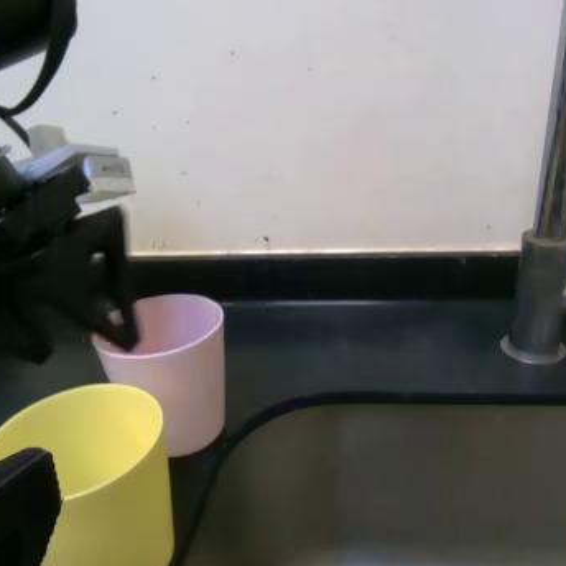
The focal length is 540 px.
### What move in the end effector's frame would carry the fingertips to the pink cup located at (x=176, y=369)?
8.4 centimetres left, 10.3 centimetres down and 18.0 centimetres forward.

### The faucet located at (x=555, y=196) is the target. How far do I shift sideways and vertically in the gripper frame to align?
16.4 centimetres right and 4.0 centimetres down.

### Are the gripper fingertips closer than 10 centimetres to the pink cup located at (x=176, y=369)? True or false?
False.

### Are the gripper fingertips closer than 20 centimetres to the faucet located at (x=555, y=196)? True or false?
False.

